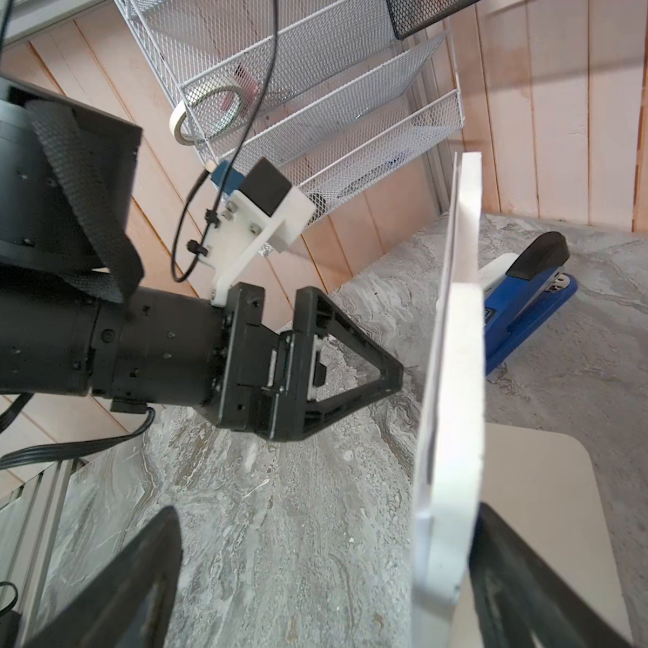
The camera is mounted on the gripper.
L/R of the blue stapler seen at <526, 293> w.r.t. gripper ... right
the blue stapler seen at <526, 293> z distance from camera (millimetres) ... 347
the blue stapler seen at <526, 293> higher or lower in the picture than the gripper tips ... higher
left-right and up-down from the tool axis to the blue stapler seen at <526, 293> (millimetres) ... 189 to the right, 46 down
